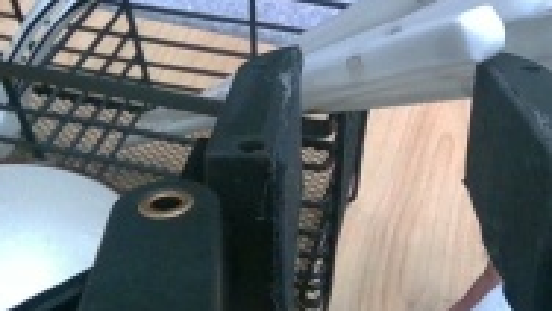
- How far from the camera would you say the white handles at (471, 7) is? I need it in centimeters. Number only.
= 10
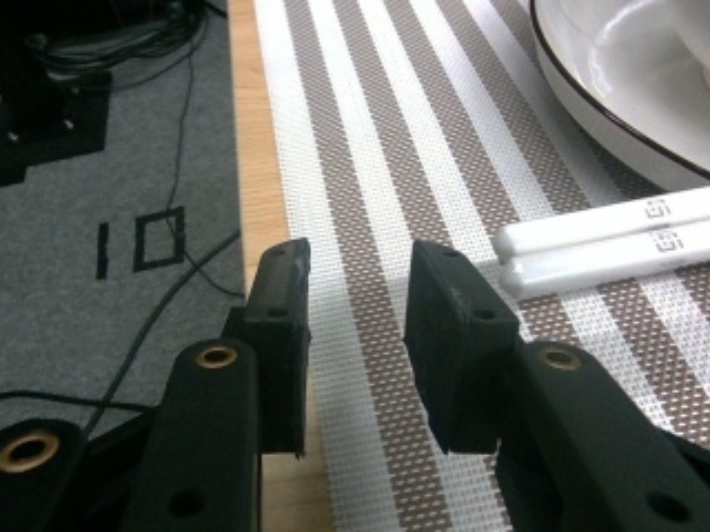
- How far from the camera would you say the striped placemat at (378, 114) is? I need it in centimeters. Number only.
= 18
